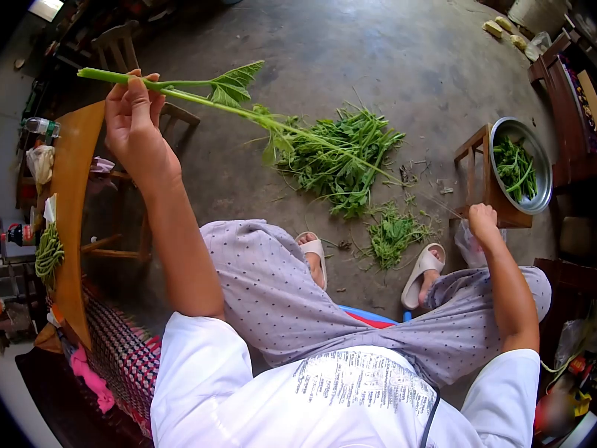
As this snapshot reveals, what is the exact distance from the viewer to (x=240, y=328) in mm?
369

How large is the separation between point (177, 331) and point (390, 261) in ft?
2.311

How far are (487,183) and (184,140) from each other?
4.012 feet

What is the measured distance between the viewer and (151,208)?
0.195m

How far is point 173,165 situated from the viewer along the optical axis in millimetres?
202

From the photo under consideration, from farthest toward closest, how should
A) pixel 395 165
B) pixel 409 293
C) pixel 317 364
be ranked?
pixel 395 165 > pixel 409 293 > pixel 317 364

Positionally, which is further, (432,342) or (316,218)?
(316,218)

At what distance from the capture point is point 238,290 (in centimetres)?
35.2

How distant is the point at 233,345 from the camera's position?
26.6 centimetres

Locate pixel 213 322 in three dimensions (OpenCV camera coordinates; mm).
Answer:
(-121, 139, 289)

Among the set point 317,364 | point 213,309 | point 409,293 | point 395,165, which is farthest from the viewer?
point 395,165

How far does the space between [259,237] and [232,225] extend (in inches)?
2.29

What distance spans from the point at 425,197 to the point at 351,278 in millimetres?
400

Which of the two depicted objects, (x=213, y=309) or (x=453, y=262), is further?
(x=453, y=262)

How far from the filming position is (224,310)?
344 mm

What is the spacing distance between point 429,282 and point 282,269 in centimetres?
49.1

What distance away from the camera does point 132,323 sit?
0.890 meters

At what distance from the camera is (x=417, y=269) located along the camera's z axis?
2.271 ft

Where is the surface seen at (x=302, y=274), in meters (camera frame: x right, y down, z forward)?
(0.008, 0.099, 0.449)

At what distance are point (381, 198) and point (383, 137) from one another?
0.738 ft

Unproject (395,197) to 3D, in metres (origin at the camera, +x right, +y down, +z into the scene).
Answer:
(0.350, -0.094, 0.773)

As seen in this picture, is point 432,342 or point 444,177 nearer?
point 432,342

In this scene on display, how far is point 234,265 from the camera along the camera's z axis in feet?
1.155
